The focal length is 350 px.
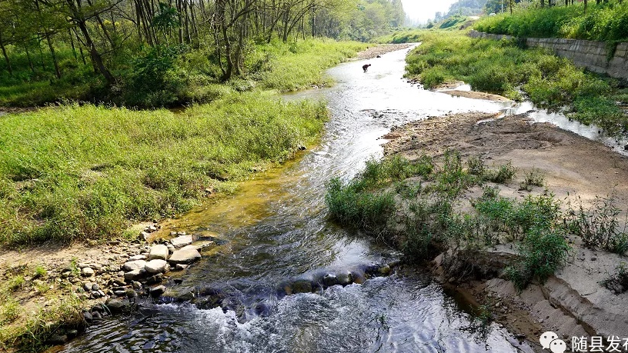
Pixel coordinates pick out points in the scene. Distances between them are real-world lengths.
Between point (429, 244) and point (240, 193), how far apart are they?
5.61 metres

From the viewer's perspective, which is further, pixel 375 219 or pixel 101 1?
pixel 101 1

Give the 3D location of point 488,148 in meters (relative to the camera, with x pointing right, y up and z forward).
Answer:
(5.76, 0.94, 11.62)

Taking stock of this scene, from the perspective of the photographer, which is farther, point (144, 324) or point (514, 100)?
point (514, 100)

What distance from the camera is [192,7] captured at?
3022cm

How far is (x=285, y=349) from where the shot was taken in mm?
5054

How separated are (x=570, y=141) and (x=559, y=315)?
8.63 m

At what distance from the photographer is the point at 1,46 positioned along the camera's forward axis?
23271 millimetres

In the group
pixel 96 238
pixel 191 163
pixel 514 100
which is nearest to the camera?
pixel 96 238

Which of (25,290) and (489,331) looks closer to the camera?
(489,331)

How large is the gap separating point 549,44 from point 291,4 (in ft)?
94.3

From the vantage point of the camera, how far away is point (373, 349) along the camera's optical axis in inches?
197

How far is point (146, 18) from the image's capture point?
29678 millimetres

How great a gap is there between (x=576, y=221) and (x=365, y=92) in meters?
19.7

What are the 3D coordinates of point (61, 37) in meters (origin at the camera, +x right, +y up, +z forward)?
(-22.48, 12.37, 31.63)

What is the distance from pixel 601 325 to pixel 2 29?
109ft

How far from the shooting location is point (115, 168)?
32.9 feet

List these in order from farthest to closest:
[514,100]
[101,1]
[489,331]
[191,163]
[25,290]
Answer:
1. [101,1]
2. [514,100]
3. [191,163]
4. [25,290]
5. [489,331]

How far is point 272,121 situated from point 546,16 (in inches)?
1015

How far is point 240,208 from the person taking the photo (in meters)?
9.40

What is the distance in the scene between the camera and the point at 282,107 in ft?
54.1

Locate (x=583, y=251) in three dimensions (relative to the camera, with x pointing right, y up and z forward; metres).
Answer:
(4.20, -1.17, 5.44)

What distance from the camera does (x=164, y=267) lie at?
6.92 meters
